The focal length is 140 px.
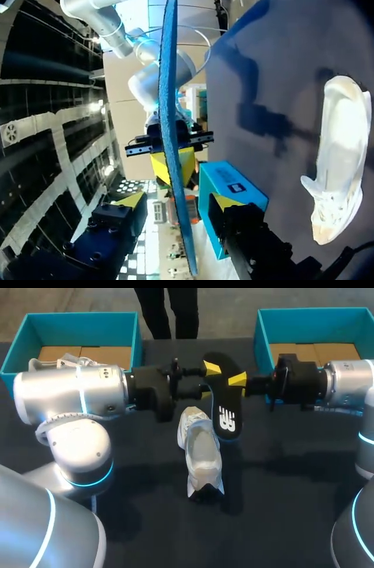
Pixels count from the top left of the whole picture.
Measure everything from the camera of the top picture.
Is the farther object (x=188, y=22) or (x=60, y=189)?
(x=60, y=189)

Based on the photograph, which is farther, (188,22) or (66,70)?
(66,70)

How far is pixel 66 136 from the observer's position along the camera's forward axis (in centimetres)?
406.1

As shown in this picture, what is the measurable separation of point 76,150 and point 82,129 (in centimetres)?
101.8

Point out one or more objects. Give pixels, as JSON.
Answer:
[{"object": "insole", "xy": [174, 143]}, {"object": "shoe", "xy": [337, 156]}]

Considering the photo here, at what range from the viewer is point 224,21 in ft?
5.59

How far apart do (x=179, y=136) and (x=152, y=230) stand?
24.798ft

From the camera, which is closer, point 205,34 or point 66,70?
point 205,34

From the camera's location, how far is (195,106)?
165.3cm

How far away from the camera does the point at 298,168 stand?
10.69 inches

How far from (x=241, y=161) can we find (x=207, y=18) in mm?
2379

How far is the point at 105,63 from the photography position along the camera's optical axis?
5.338 ft

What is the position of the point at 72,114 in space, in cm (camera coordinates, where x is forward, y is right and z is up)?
(437.1, -454.6, 104.0)

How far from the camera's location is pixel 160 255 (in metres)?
5.27

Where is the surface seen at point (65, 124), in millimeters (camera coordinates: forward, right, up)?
(3996, -4539, 590)

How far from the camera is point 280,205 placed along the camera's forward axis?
326mm

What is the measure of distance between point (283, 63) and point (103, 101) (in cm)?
765.5

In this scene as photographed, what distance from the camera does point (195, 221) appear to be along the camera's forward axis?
3240 millimetres
